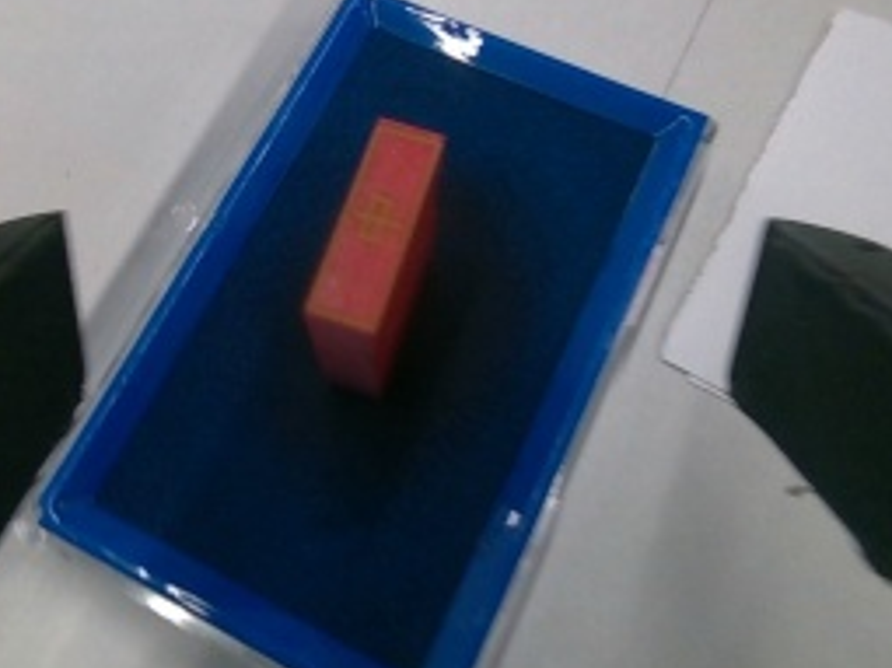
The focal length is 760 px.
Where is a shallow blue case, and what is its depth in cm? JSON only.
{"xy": [323, 512], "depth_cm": 13.7}
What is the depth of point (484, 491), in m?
0.136
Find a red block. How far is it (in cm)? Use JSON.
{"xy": [379, 246], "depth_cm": 12.2}
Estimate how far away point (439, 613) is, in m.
0.131
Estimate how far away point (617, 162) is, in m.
0.156
